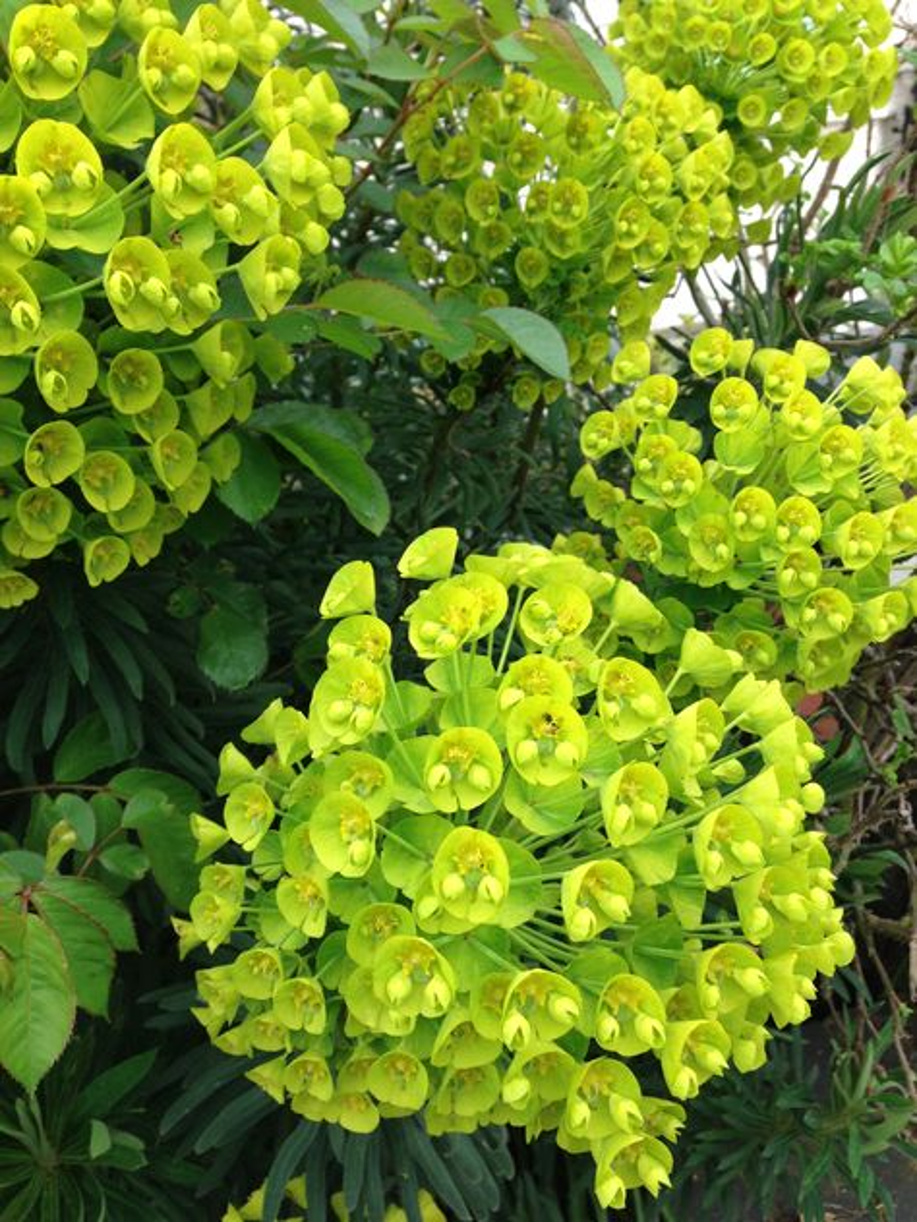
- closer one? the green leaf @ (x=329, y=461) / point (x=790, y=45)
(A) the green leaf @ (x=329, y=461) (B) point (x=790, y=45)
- A
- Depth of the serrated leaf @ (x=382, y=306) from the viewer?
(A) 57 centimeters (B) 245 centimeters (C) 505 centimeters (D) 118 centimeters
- A
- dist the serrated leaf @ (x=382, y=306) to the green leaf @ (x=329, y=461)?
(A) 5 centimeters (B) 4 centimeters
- A
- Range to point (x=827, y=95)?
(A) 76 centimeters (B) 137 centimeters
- A
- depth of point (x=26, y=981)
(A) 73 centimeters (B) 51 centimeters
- B
